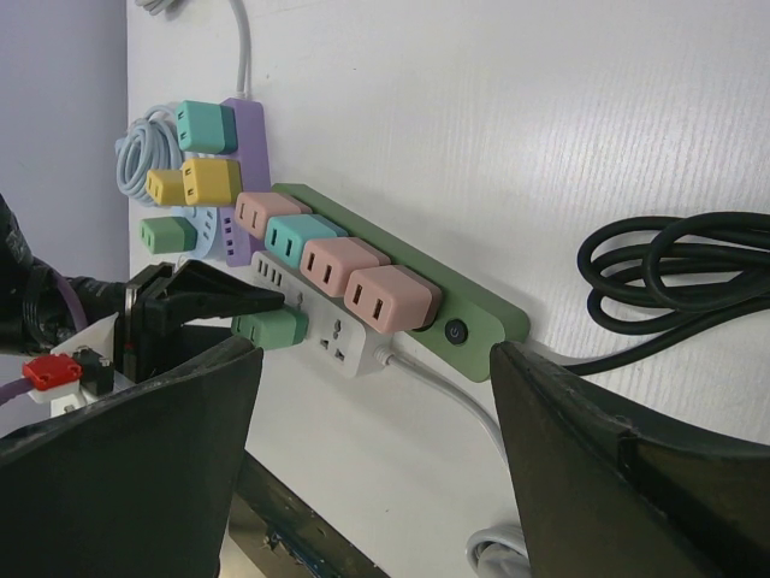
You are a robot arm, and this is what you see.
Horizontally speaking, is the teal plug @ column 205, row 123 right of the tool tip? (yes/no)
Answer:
No
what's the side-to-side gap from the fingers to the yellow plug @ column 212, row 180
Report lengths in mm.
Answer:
Left: 146 mm
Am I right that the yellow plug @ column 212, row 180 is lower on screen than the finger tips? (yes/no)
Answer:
No
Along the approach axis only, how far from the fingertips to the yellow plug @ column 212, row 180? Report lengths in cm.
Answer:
~25.1 cm
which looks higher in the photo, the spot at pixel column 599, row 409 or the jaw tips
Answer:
The jaw tips
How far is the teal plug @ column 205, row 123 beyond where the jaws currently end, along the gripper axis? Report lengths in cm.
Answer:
~28.9 cm
